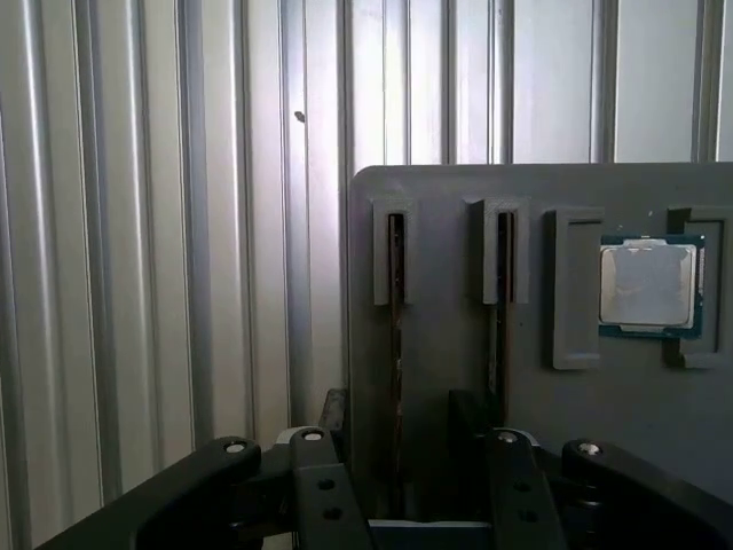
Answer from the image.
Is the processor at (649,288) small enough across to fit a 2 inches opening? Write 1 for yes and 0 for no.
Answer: 1
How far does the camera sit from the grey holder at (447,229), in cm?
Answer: 16.6 centimeters
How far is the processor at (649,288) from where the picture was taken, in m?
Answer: 0.161 meters
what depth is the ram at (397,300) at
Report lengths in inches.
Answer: 6.3 inches
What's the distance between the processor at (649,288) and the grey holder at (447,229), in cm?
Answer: 7.5 centimeters
